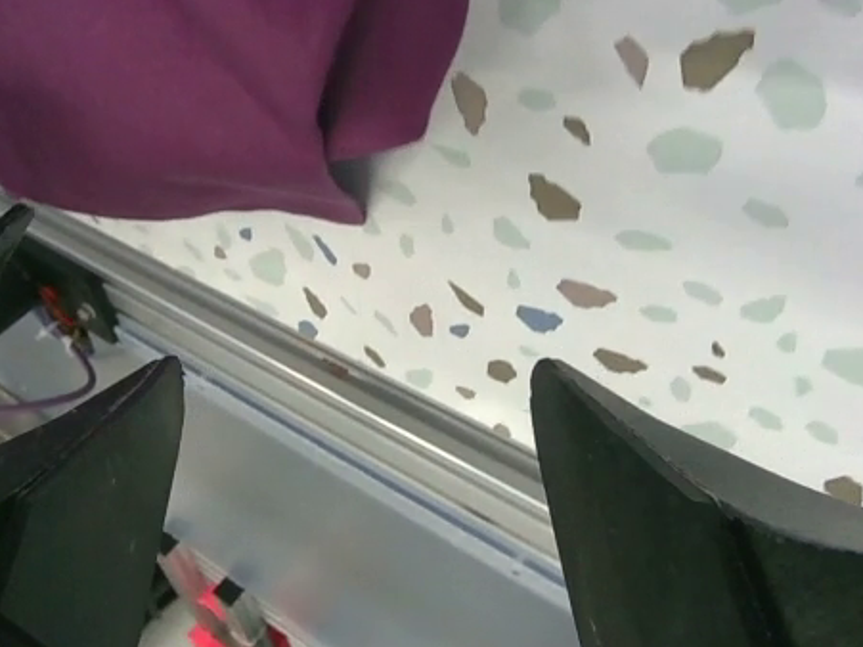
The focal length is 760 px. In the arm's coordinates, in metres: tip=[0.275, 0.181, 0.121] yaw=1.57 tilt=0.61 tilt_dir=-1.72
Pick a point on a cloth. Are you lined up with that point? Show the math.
Cloth: at (129, 14)
Where the gripper would land if lowered vertically: (583, 115)
Offset right in the image ≈ -0.104 m
Offset up in the image ≈ 0.029 m
Image right, in the arm's axes = (cos(yaw), sin(yaw)) = (cos(1.57), sin(1.57)) = (0.001, 1.000)
Image up, in the arm's axes = (-sin(yaw), cos(yaw)) = (-1.000, 0.001)
Move = offset right × image right + offset up × image up = -0.104 × (0.001, 1.000) + 0.029 × (-1.000, 0.001) = (-0.029, -0.104) m
Target = tip + move = (0.275, 0.181) + (-0.029, -0.104) = (0.246, 0.077) m
Length of the move = √((-0.029)² + (-0.104)²) = 0.108 m
Lined up (within 0.02 m)? 0.108 ≥ 0.02, so no
